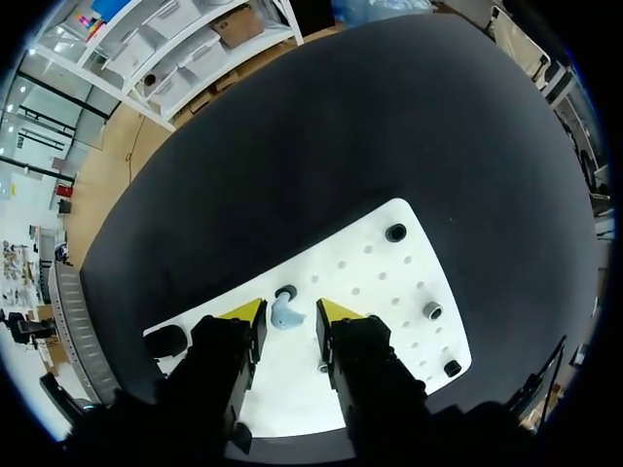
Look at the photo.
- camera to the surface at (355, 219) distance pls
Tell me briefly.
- The depth is 13.8 cm.
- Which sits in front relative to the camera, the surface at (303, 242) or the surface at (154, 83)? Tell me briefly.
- The surface at (303, 242).
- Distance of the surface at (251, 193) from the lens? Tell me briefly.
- It's about 15.9 cm away.
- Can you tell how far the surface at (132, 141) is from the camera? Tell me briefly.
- Estimated at 142.5 cm.
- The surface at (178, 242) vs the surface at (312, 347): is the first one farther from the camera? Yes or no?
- yes
